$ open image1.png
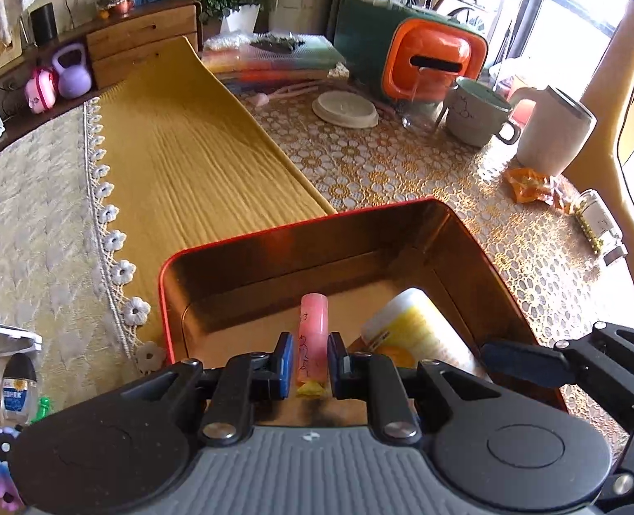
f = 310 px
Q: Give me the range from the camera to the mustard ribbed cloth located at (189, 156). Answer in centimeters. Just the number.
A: 27.9
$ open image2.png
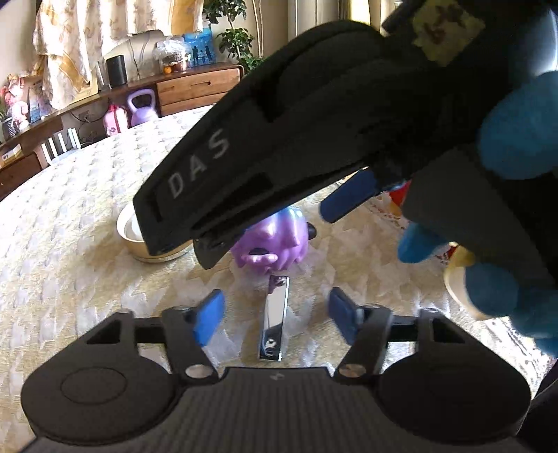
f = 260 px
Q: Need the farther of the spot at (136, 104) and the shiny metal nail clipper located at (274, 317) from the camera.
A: spot at (136, 104)
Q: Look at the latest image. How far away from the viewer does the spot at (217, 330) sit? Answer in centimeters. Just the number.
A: 15.1
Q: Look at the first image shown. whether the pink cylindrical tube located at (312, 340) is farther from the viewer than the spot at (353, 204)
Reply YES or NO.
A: NO
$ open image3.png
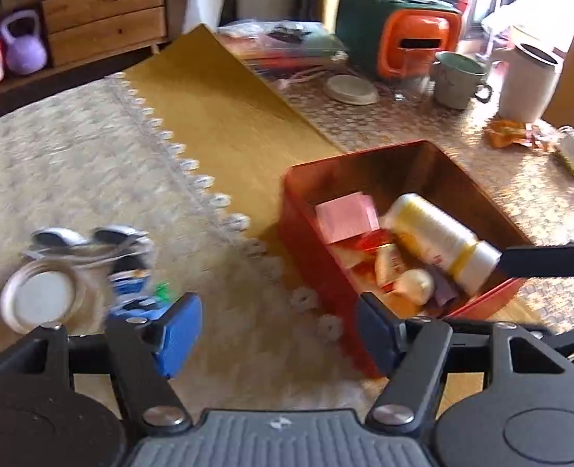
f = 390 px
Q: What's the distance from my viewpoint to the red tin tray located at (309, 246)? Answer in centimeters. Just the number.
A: 31.3
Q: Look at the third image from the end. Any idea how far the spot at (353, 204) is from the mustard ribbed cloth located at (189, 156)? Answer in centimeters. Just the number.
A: 16.8
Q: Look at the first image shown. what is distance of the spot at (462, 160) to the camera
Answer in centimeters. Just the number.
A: 34.6
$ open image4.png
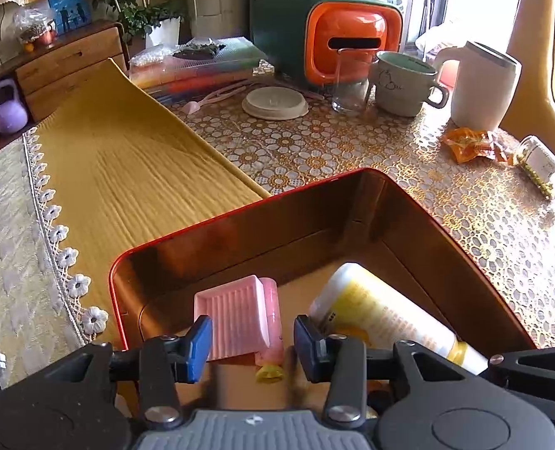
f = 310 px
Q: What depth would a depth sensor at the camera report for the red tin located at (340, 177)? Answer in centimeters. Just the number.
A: 19.7
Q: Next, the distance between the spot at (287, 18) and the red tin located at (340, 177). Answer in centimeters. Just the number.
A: 28.9
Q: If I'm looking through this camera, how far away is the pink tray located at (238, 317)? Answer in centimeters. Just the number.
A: 16.7
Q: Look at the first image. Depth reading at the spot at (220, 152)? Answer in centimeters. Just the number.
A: 28.6
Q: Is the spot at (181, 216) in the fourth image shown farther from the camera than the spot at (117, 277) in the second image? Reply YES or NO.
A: YES
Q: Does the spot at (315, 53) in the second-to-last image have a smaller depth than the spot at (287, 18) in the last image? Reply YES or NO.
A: NO
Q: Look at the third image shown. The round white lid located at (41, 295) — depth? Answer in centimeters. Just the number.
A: 27.9
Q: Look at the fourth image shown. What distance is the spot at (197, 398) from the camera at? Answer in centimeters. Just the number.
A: 15.7
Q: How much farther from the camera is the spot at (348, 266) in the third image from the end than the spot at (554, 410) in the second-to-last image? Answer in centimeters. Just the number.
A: 13.5
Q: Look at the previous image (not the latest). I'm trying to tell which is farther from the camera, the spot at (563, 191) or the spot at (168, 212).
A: spot at (563, 191)
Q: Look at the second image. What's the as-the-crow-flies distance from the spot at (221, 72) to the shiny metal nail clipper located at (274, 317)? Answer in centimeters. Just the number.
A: 157.6
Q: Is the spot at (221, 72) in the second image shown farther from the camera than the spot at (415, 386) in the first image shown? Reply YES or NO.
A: YES
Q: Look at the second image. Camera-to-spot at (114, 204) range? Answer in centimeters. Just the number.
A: 25.6
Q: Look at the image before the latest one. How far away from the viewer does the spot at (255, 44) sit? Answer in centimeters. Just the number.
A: 57.6
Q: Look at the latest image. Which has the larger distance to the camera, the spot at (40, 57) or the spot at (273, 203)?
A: spot at (40, 57)
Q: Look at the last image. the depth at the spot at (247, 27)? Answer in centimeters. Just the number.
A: 137.1
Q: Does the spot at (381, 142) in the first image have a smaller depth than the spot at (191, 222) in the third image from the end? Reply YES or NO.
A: NO
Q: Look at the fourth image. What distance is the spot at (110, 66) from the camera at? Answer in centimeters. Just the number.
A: 37.0
